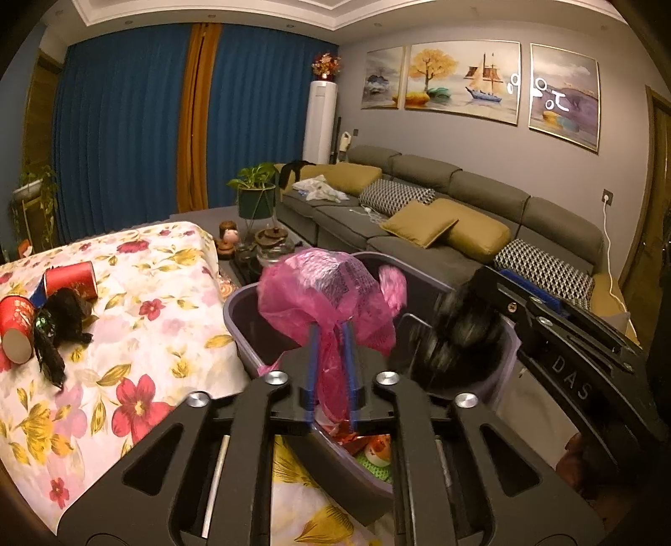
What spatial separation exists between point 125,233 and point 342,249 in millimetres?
1485

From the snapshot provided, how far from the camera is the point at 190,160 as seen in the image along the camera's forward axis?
2417mm

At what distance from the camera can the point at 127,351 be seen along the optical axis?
19.5cm

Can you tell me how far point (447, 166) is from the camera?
189.6 cm

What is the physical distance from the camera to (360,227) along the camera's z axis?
1726 mm

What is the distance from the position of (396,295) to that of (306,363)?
82mm

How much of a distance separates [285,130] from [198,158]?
116.4cm

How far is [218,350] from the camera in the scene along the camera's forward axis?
0.750ft

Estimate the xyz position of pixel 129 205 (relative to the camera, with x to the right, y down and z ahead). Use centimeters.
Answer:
(-230.6, -71.6, 216.1)

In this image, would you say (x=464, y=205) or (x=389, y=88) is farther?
(x=389, y=88)

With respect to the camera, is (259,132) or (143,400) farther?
(259,132)

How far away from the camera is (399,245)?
4.927 feet

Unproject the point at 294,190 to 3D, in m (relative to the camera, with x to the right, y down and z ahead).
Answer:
(-0.381, -0.761, 2.412)

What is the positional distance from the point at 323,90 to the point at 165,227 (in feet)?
9.811

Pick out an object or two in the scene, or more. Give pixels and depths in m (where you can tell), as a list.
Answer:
- purple trash bin (243, 332)
- black bag scrap (53, 328)
- pink plastic bag (332, 290): 0.123 m
- floral tablecloth (137, 337): 0.216 m
- potted plant (254, 198): 1.139 m
- grey sofa (482, 195): 1.625 m

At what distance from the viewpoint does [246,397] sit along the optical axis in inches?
2.63

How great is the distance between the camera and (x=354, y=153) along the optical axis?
275.9 cm
